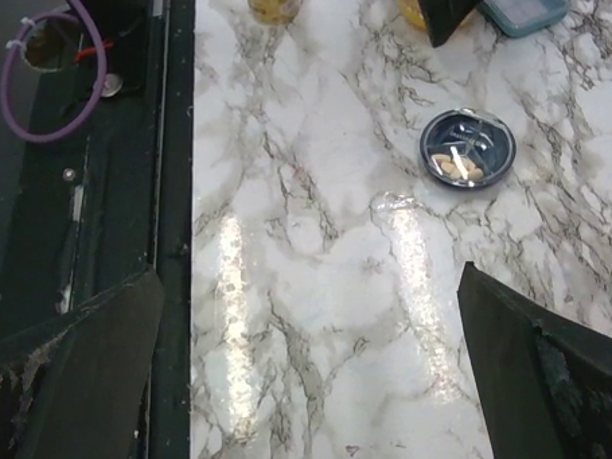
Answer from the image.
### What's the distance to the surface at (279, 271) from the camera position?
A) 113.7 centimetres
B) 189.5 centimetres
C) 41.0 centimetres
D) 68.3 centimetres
C

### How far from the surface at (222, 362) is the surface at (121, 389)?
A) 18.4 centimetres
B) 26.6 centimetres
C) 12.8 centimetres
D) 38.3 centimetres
B

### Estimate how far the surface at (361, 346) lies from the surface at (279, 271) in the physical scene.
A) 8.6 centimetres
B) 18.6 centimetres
A

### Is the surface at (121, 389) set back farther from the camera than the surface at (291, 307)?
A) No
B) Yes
A

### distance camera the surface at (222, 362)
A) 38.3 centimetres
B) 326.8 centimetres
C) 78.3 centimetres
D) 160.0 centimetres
A

